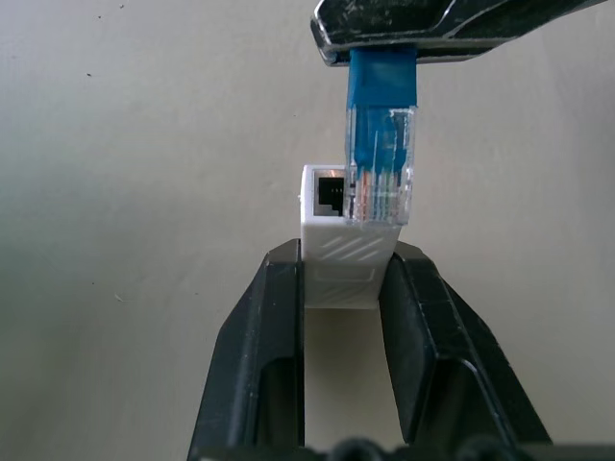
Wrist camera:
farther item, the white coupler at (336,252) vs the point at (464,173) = the point at (464,173)
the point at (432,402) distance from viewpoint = 6.4 centimeters
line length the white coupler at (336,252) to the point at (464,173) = 6.3 centimeters
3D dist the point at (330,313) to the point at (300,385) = 3.3 centimeters
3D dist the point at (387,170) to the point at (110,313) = 7.2 centimeters
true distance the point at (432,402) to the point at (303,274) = 3.4 centimeters
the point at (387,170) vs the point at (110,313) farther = the point at (110,313)
